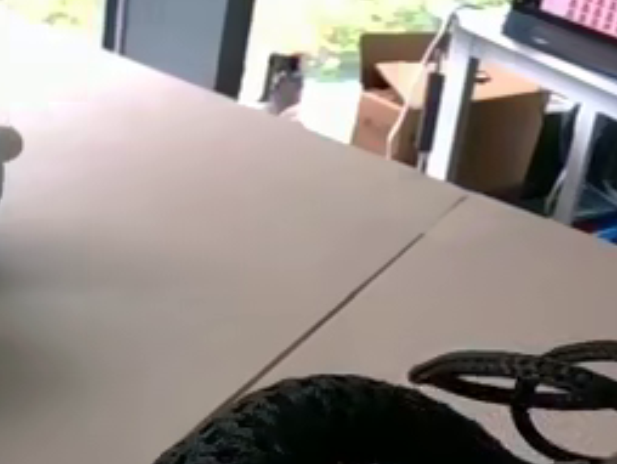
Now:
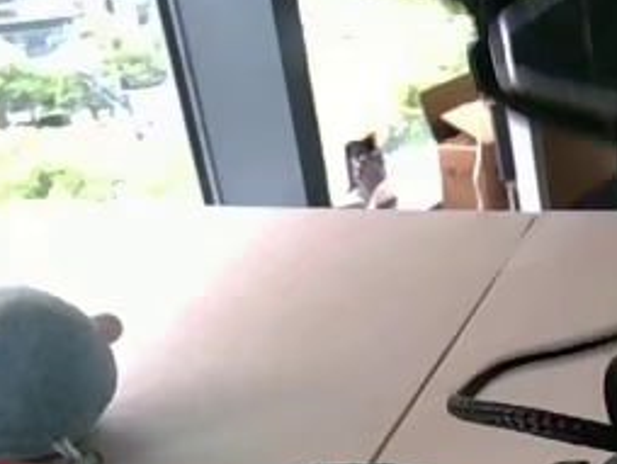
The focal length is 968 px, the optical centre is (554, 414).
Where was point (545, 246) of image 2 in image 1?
[472, 224]
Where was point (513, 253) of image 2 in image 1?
[440, 220]
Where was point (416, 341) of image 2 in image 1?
[325, 272]
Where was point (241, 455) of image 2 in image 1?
[117, 326]
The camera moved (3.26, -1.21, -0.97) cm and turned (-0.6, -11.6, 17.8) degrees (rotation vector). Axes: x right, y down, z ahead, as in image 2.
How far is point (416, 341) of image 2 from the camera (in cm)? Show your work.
Same point in image 1: (325, 272)
Lens distortion: small
Corrected for the turn = (325, 272) rotated by (0.6, 11.6, -17.8) degrees = (489, 311)
Disparity in x = 489 - 416 = 73 px
Pixels from centre = 489 - 554 = -65 px
Depth = (focal length * move right - pixels from centre * move ahead) / disparity = (968 * 3.26 - (-65) * (-0.97)) / 73 = (3155.68 - 63.05) / 73 = 3092.63 / 73 = 42.4 cm
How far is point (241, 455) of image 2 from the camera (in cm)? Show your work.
Same point in image 1: (117, 326)
Lens distortion: small
Corrected for the turn = (117, 326) rotated by (0.6, 11.6, -17.8) degrees = (326, 422)
Disparity in x = 326 - 241 = 85 px
Pixels from centre = 326 - 554 = -228 px
Depth = (focal length * move right - pixels from centre * move ahead) / disparity = (968 * 3.26 - (-228) * (-0.97)) / 85 = (3155.68 - 221.16) / 85 = 2934.52 / 85 = 34.5 cm
